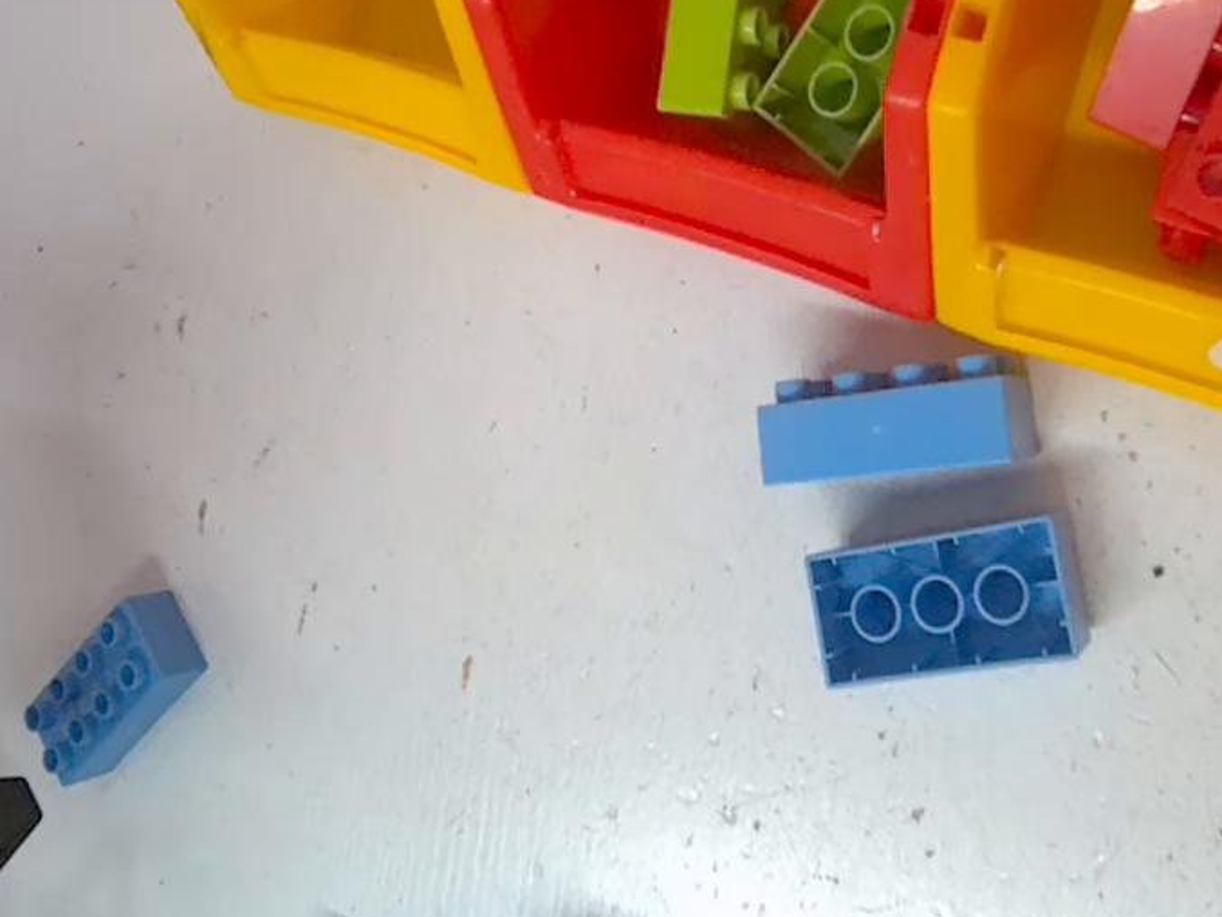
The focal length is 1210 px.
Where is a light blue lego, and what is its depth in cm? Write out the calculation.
Position in the image: (912, 421)
Edge pixels: (758, 436), (1030, 405)
Size in the image = sqrt((1030 - 758)**2 + (436 - 405)**2) = 274 px
True size ~ 6.8 cm
Depth = focal length * true size / size in the image = 1210 * 6.8 / 274 = 30.0 cm
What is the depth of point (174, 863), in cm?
42.9
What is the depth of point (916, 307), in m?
0.29
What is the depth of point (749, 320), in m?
0.34
